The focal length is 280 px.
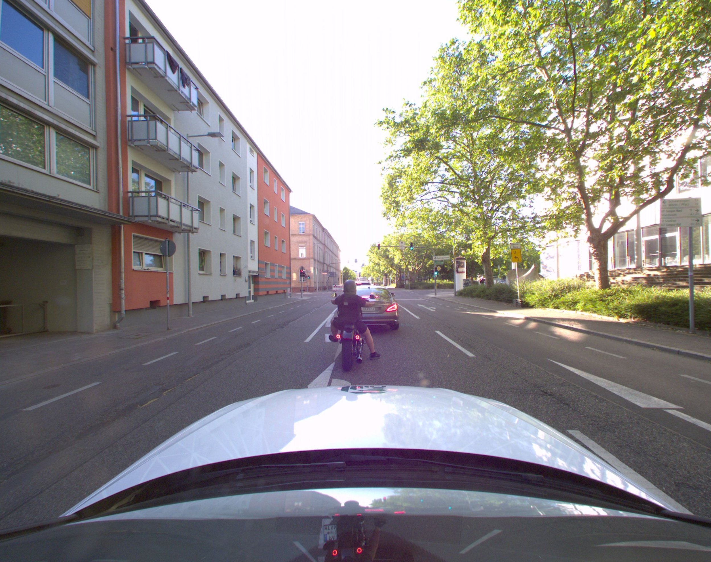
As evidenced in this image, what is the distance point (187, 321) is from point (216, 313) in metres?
2.96

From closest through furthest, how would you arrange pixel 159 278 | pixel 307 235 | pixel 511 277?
pixel 159 278, pixel 511 277, pixel 307 235

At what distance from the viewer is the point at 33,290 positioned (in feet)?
30.3

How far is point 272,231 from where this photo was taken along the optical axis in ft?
85.3

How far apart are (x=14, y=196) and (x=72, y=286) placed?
3.85 meters

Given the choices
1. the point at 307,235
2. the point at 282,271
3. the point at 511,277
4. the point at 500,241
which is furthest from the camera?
the point at 307,235

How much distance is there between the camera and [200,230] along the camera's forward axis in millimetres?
14533

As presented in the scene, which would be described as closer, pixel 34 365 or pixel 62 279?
pixel 34 365

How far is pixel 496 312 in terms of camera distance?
13.7 meters

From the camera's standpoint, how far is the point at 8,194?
245 inches

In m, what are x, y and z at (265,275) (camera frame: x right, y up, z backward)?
(-7.97, 0.46, -24.57)

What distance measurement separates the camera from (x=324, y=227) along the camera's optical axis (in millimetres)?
59585

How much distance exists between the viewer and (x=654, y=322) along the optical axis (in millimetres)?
8240

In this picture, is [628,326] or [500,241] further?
[500,241]

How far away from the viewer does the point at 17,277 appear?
30.5 ft

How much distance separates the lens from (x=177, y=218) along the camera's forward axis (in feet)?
36.7

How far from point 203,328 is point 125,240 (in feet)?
13.4

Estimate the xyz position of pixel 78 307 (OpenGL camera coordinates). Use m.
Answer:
(-8.95, -0.84, -9.05)

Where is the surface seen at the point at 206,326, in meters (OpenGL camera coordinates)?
(-5.88, -1.76, -10.94)

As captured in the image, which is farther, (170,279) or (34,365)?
(170,279)

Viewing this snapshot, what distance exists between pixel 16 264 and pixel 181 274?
483cm

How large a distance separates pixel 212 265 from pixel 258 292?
708 cm

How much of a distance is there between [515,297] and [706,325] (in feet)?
28.2
